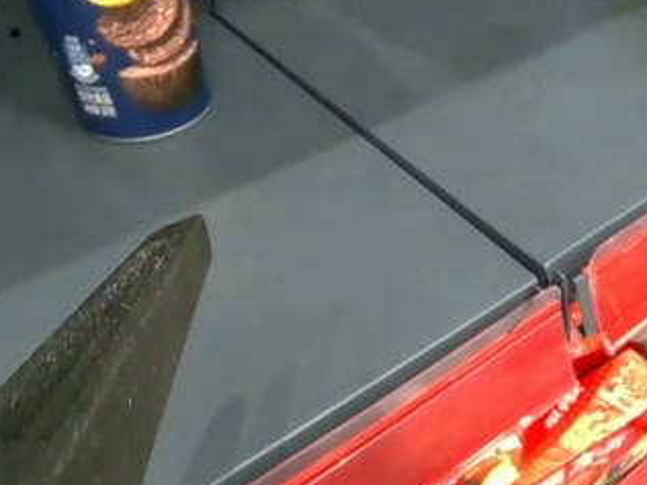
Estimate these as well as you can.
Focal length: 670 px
1. Depth reading at the smooth grey shelf at (x=373, y=195)? Answer in inches.
10.8
2. Distance of pixel (x=236, y=303) from the lens? Answer in inches.
9.5
3. Need depth of pixel (x=144, y=369) from the camera. Answer in inches.
4.0
4. What is the distance between the camera and pixel (x=254, y=475)? Answer in inches.
7.7
